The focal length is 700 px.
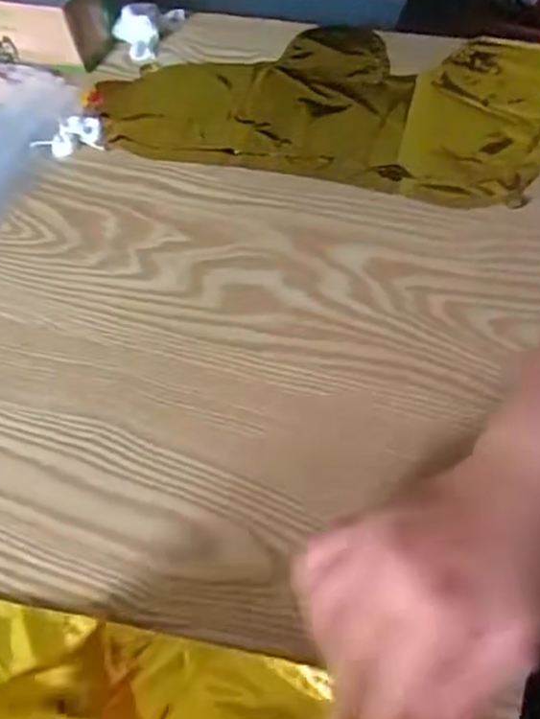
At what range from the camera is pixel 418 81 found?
594 mm

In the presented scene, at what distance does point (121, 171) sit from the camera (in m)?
0.58

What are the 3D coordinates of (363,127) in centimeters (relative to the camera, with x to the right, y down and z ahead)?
(8.1, -19.9, 58.2)

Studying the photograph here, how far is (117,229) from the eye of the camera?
21.08 inches

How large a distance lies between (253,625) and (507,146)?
40.4cm

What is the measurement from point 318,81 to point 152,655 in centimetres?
48.7

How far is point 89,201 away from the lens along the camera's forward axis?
0.56 meters

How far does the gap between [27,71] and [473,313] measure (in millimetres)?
504

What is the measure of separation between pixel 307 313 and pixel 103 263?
16.2 centimetres

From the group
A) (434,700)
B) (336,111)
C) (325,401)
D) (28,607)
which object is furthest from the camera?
(336,111)

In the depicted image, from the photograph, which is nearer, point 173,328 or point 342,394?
point 342,394

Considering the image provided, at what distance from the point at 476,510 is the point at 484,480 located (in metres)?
0.02

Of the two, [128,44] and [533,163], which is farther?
[128,44]

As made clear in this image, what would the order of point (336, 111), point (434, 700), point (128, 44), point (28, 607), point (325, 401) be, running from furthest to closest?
point (128, 44)
point (336, 111)
point (325, 401)
point (28, 607)
point (434, 700)

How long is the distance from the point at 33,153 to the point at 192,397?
0.980ft

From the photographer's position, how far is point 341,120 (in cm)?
59.0

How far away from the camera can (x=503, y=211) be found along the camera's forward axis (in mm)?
504

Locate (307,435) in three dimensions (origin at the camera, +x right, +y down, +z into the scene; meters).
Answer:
(0.023, 0.044, 0.425)

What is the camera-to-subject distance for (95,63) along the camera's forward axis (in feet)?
2.21

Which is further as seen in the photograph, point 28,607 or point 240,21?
point 240,21

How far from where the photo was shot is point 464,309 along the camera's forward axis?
0.46m

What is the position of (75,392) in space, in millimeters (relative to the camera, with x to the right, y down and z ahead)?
(-124, 20, 465)

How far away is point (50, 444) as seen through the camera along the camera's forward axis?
1.471 feet
